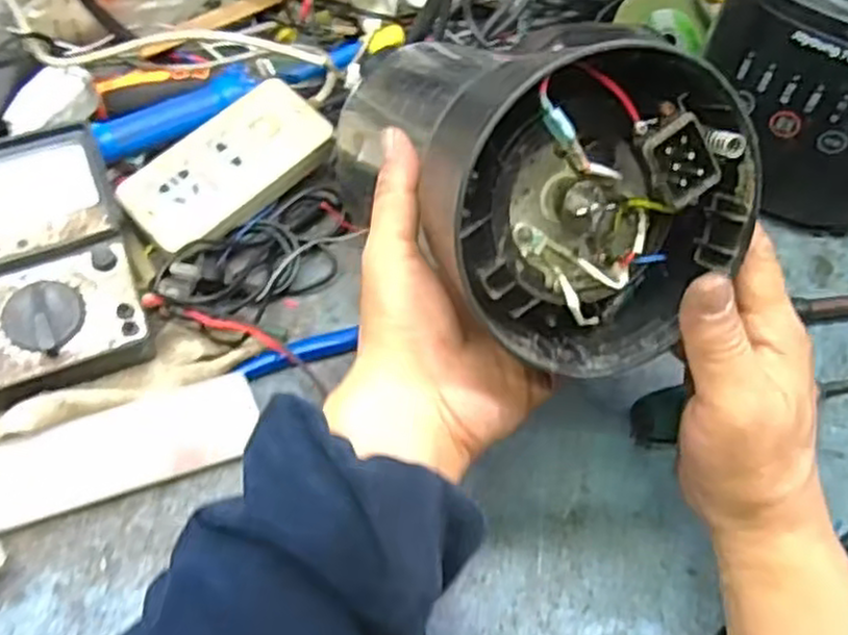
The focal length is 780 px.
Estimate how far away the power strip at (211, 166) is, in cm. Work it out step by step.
Endpoints: (140, 232), (316, 109)
Actual size ≈ 15.0 cm
Size in pixels = √((316 − 140)² + (232 − 109)²) = 215 px
Distance from the camera = focal length × actual size / size in pixels = 780 × 15.0 / 215 = 54.4 cm
